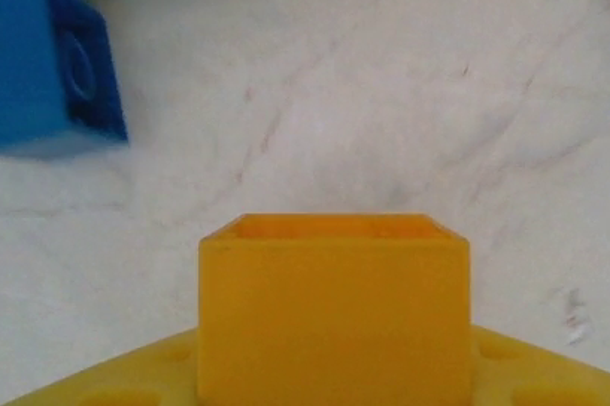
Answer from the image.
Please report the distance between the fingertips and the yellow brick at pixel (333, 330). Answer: 0.030 metres
